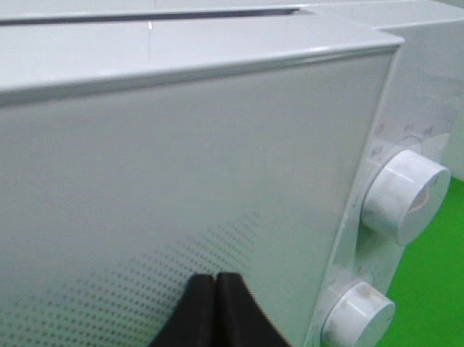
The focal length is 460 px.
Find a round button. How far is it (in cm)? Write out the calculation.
Pixel: (404, 197)
Opposite edges: (384, 234), (425, 158)
Apparent span = sqrt((425 - 384)^2 + (234 - 158)^2) = 86 px
Actual span ≈ 3.6 cm
Distance from the camera = focal length * actual span / apparent span = 460 * 3.6 / 86 = 19.3 cm
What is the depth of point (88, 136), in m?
0.080
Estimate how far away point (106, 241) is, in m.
0.093
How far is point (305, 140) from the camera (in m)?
0.129
